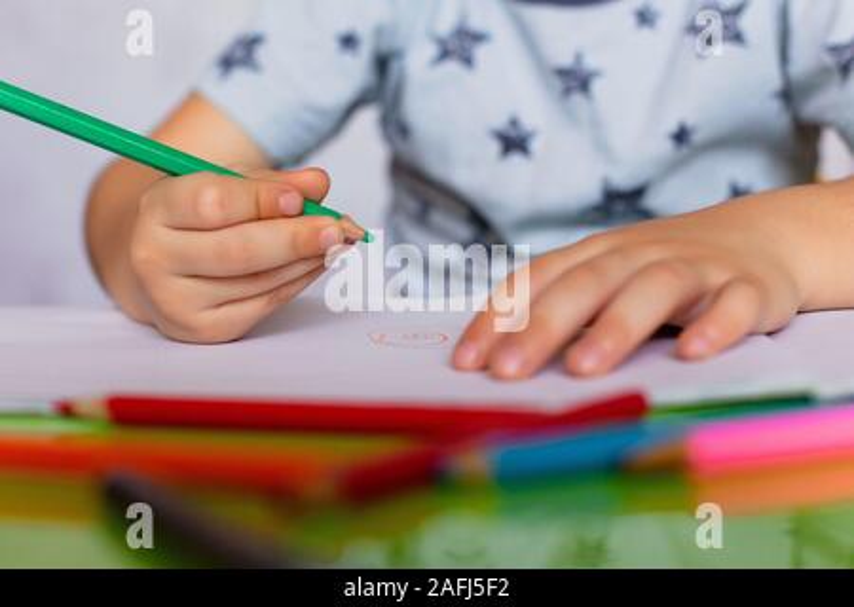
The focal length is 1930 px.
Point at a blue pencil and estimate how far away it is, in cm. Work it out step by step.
Pixel: (556, 454)
Edges: (443, 473), (682, 433)
Size in the image = sqrt((682 - 443)^2 + (473 - 433)^2) = 242 px
Actual size: about 6.4 cm
Depth = focal length * actual size / size in the image = 1930 * 6.4 / 242 = 51.0 cm
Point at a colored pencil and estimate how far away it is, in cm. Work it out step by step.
Pixel: (352, 416)
Edges: (61, 410), (642, 416)
Size in the image = sqrt((642 - 61)^2 + (416 - 410)^2) = 581 px
Actual size: about 15.8 cm
Depth = focal length * actual size / size in the image = 1930 * 15.8 / 581 = 52.5 cm
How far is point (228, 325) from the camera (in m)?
0.661
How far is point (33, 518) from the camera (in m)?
0.499
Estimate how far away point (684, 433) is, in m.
0.518
